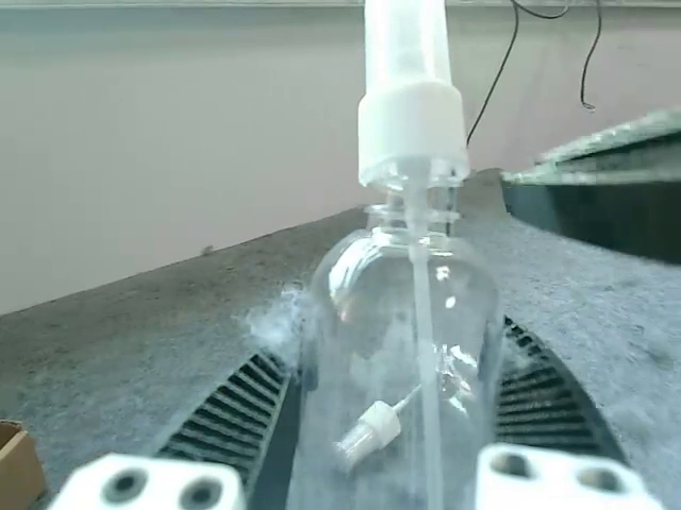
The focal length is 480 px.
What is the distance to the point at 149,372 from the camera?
1.133 feet

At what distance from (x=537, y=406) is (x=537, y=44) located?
71.4cm

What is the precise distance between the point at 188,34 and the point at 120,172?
139mm

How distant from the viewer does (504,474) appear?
7.5 cm

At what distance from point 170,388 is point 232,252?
0.705 ft

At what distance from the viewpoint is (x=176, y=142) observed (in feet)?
1.511

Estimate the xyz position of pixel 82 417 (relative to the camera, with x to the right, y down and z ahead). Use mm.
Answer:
(-164, 104, 307)

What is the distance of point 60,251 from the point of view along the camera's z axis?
43.1 cm

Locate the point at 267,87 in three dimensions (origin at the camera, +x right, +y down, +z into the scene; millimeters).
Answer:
(-74, -172, 497)

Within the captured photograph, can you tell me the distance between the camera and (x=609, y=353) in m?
0.351

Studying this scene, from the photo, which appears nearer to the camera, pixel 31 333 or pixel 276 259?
pixel 31 333

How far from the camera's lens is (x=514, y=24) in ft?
2.105

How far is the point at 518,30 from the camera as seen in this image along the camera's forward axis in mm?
649

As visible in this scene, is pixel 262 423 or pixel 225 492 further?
pixel 262 423

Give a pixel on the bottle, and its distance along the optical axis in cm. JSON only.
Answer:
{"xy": [399, 319], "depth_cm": 9.7}

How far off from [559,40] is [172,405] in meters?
0.705

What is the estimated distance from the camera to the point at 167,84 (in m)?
0.440

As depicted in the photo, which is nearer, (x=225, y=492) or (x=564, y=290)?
(x=225, y=492)
